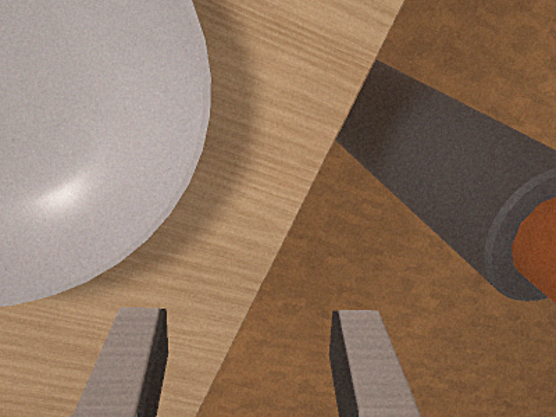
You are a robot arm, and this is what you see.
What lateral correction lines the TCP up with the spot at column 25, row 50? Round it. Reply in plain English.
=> Compared with the fingertips, the spot at column 25, row 50 sits off to the side by 9 cm left.
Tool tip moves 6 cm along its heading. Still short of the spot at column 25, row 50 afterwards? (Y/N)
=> Y
